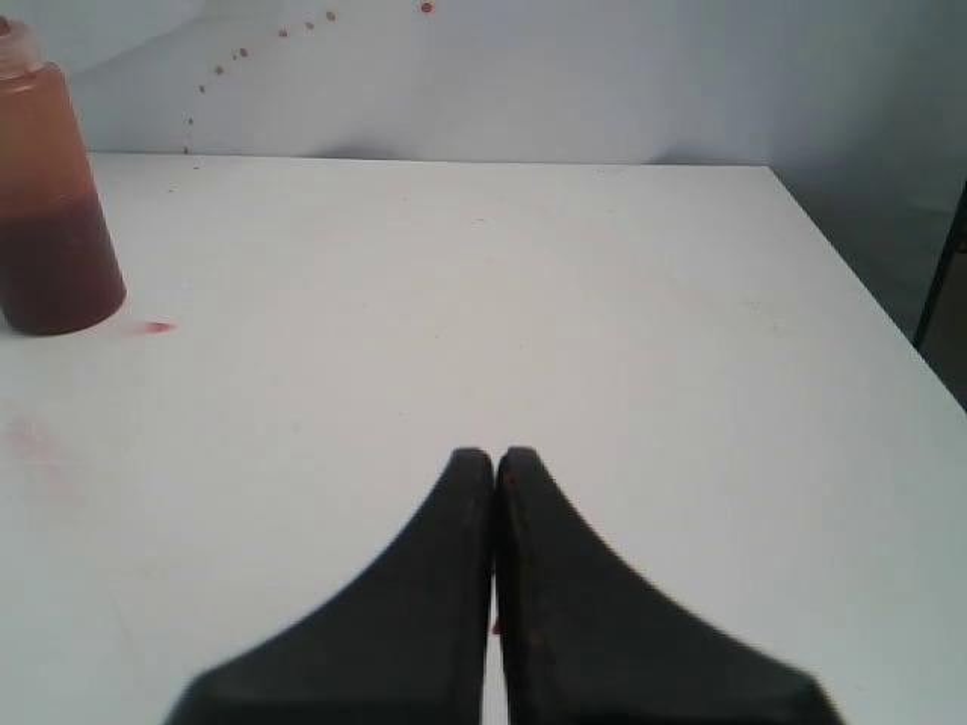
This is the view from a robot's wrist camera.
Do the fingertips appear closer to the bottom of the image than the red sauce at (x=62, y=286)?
yes
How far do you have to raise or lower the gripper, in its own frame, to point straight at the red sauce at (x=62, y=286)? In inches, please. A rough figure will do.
2 down
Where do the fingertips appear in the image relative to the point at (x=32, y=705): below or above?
above
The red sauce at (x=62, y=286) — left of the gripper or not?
yes
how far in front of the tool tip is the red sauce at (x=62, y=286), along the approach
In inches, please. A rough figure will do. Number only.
13
